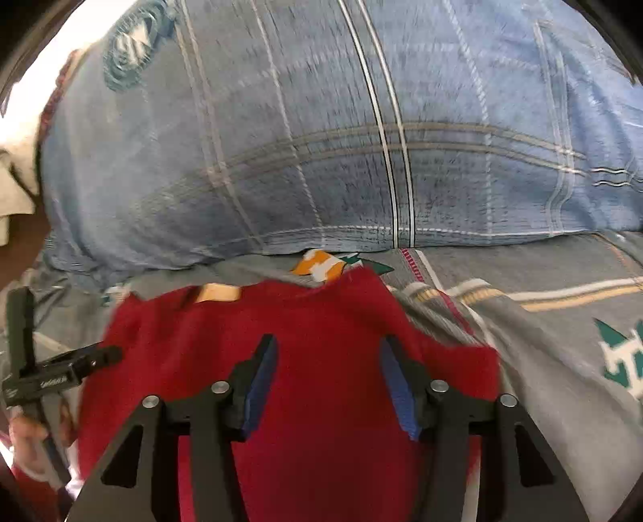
need distance the large blue checked pillow at pixel (321, 140) to the spot at pixel (298, 394)
Answer: Approximately 19.2 cm.
need distance the spot at pixel (221, 321) to the spot at pixel (215, 308)
Answer: Approximately 1.7 cm.
need distance the spot at pixel (219, 225) to the spot at pixel (230, 257)
Answer: Approximately 5.6 cm.
need distance the spot at pixel (351, 376) to the spot at pixel (223, 436)
Answer: Approximately 7.9 cm.
Depth reading at the large blue checked pillow at pixel (321, 140)?
Answer: Approximately 19.0 cm.
Where along the depth axis is the spot at pixel (221, 321), counting from the camera?
Answer: Approximately 16.6 cm.
What's the distance from my viewpoint to the spot at pixel (351, 376)?
Answer: Approximately 12.1 cm.
I need to know: is the spot at pixel (215, 308) over 9.6 cm from the camera?
Answer: Yes.
